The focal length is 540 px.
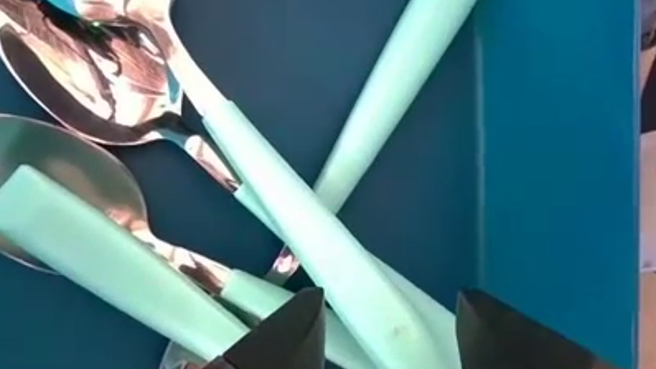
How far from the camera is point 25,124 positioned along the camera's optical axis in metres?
0.146

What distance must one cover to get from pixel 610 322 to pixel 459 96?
93 millimetres

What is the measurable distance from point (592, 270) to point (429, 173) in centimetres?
6.7

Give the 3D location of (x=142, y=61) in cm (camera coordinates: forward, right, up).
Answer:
(15.6, -5.3, 3.5)

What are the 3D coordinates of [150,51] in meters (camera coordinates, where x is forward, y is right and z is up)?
(0.158, -0.051, 0.038)

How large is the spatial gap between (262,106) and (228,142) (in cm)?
2.6

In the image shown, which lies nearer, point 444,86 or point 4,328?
point 4,328

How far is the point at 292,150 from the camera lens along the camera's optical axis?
0.596ft

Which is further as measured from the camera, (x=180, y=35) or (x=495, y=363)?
(x=180, y=35)

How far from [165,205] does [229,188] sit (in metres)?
0.021

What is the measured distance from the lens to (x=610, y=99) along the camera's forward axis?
0.140 metres

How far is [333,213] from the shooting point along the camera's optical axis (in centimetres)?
17.6

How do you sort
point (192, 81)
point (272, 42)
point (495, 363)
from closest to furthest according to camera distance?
1. point (495, 363)
2. point (192, 81)
3. point (272, 42)

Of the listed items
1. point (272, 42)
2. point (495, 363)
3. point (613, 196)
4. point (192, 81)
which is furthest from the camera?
point (272, 42)

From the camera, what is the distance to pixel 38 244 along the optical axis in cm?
13.8

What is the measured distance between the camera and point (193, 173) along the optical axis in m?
0.171

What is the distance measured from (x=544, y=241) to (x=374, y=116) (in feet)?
0.220

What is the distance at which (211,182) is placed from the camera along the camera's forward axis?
0.173 meters

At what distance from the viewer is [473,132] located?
0.196 m

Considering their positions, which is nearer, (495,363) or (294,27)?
(495,363)

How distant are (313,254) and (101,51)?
0.083 meters

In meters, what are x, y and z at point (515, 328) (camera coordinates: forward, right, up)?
(0.082, 0.030, -0.023)

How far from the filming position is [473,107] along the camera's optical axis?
0.644ft
